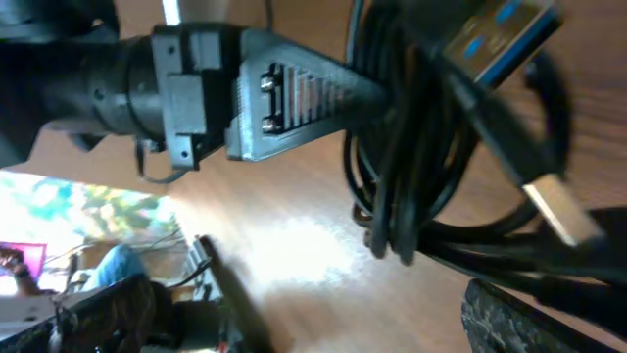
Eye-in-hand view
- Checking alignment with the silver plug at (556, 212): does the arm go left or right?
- Right
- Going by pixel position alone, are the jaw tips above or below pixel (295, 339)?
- Above
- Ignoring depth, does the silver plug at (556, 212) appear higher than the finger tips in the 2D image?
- Yes
